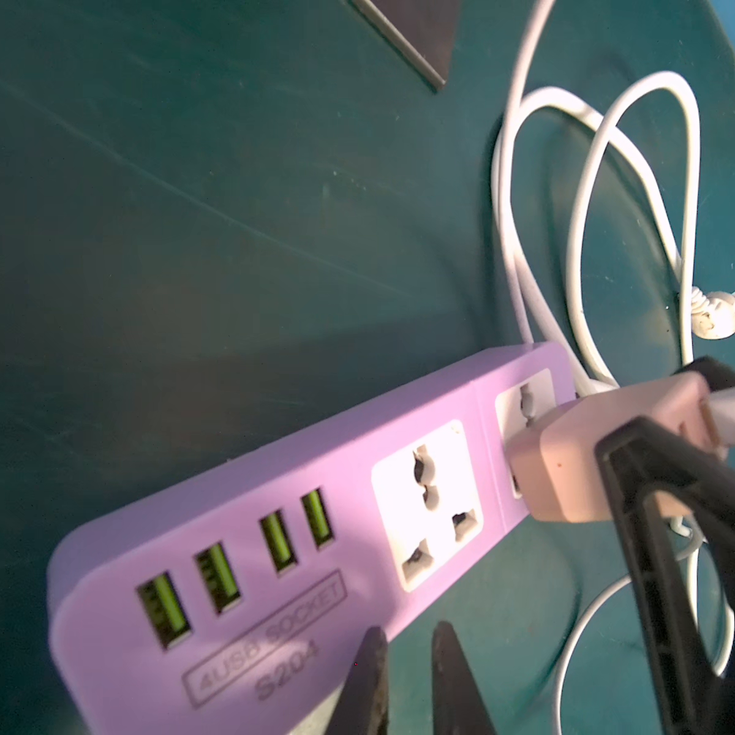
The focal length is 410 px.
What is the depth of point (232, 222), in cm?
10.5
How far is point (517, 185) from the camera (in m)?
0.181
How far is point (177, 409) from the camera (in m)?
0.098
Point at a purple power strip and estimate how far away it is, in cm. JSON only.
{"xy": [242, 675], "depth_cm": 7.7}
